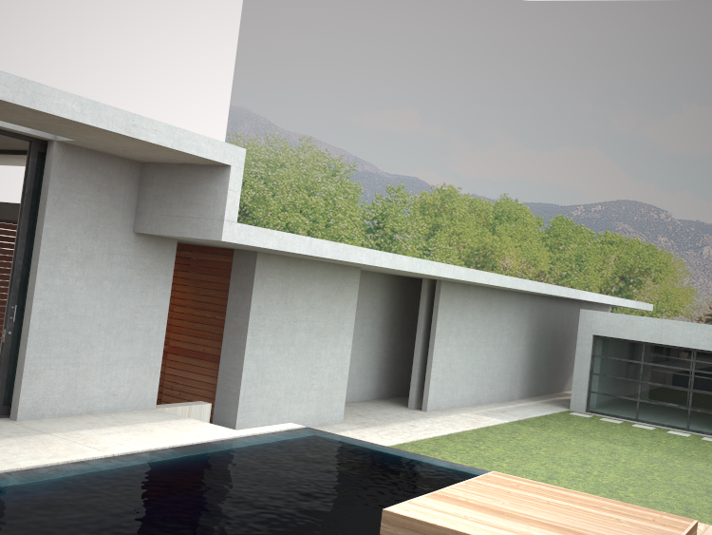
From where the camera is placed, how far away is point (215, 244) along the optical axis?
1220 cm

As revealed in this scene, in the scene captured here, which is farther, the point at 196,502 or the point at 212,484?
the point at 212,484

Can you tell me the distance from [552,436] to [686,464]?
8.53 feet

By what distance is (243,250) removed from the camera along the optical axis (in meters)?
13.3

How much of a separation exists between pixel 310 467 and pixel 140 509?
107 inches

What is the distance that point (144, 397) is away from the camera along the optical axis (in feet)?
36.9

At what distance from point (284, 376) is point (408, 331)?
25.1 ft

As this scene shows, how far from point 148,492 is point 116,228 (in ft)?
13.7

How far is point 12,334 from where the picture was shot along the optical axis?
955cm

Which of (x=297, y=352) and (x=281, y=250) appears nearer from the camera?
(x=281, y=250)

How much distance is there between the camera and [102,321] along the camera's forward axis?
412 inches

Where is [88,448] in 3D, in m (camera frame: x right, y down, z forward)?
(-2.79, 1.88, 8.68)

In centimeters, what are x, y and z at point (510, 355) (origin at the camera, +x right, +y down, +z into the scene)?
(423, 242, 2356)

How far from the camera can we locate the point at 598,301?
25.3 m

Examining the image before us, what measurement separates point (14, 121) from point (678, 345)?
61.0 ft

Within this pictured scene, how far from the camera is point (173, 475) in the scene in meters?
8.09

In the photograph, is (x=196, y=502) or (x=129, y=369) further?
(x=129, y=369)

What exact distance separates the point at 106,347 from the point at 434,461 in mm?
4349

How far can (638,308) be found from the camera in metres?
29.9

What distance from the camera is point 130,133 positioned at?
337 inches

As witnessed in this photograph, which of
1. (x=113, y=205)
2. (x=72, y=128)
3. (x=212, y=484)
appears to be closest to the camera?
(x=212, y=484)

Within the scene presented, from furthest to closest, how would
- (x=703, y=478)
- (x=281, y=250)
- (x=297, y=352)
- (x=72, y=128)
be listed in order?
1. (x=703, y=478)
2. (x=297, y=352)
3. (x=281, y=250)
4. (x=72, y=128)

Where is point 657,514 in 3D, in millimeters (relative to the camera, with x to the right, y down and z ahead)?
(2807, 2302, 8133)
